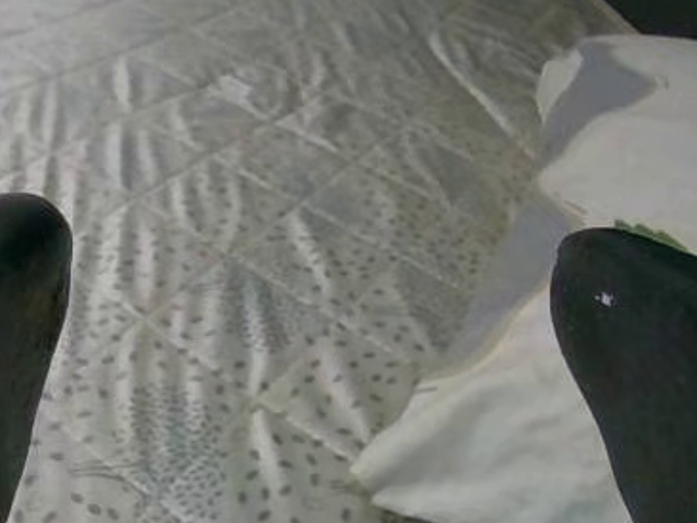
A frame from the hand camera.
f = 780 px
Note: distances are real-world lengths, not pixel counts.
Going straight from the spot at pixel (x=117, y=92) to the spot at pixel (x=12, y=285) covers 71 centimetres.
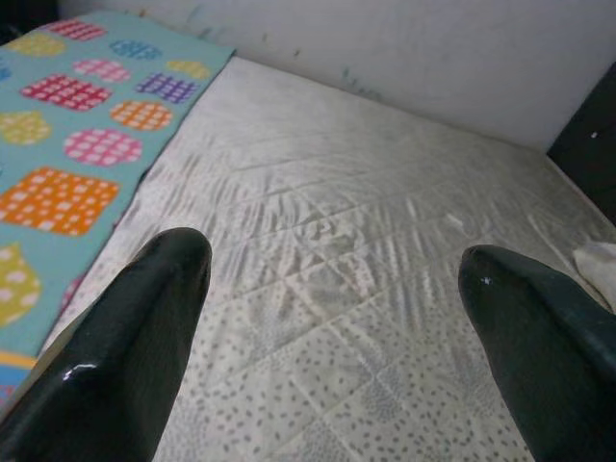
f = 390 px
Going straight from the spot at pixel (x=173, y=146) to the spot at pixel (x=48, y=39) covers 50 centimetres.
